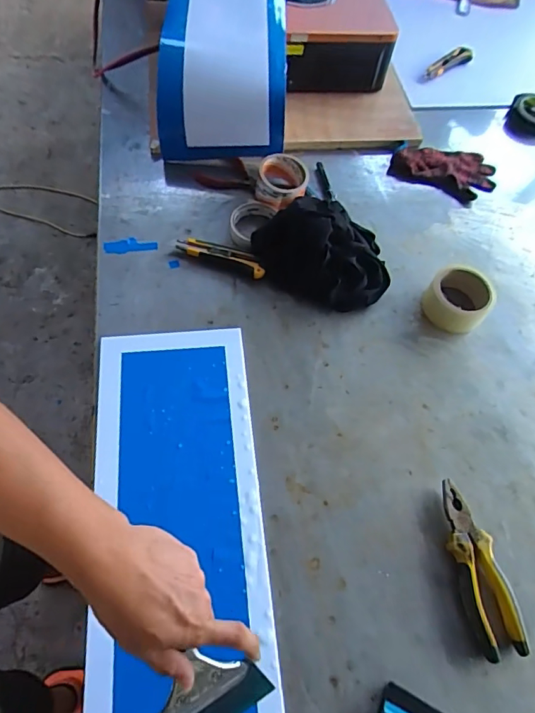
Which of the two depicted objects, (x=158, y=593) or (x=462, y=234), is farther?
(x=462, y=234)

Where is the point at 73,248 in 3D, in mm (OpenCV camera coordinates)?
(-696, -386, 1684)

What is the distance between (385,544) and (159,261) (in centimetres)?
52.9

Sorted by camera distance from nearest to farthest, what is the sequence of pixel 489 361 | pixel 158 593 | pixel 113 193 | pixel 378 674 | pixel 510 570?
pixel 158 593, pixel 378 674, pixel 510 570, pixel 489 361, pixel 113 193

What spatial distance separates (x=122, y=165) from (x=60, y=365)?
805 mm

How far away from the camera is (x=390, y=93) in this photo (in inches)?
37.76

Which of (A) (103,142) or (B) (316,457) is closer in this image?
(B) (316,457)

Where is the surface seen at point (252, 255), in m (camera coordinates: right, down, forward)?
(-0.023, -0.160, 0.743)

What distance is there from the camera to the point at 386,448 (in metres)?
0.626

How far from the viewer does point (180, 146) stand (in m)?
0.850

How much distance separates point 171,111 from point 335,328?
512 mm

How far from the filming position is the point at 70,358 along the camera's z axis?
146.9cm

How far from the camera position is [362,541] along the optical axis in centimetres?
57.1

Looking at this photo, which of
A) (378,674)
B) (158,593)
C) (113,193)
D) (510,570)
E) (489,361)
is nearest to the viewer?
(158,593)

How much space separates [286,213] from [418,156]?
333 mm

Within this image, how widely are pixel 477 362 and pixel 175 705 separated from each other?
573 millimetres

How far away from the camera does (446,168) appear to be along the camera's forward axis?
0.869 meters

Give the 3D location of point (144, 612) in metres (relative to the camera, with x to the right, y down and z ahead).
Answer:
(-0.095, 0.197, 0.362)

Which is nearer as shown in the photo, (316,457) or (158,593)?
(158,593)

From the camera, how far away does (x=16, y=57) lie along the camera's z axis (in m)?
2.104

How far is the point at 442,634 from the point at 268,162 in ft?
2.389

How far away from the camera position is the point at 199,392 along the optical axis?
645 millimetres

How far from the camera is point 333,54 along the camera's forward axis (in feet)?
2.989
